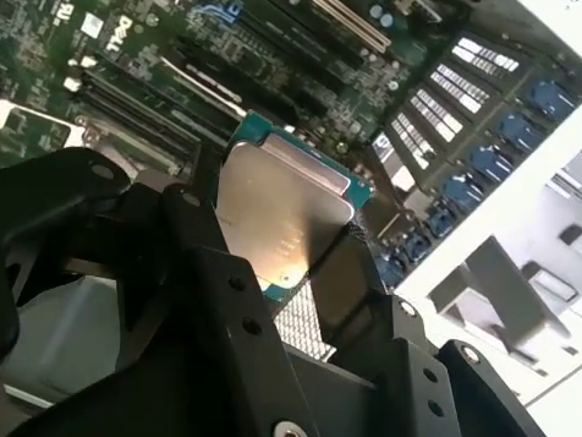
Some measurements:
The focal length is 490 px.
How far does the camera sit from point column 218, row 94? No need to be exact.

283 mm

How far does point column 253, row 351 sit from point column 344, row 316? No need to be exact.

59 mm

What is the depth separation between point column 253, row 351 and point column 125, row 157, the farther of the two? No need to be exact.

298 mm

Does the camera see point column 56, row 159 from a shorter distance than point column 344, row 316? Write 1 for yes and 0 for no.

1

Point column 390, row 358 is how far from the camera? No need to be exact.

97 mm

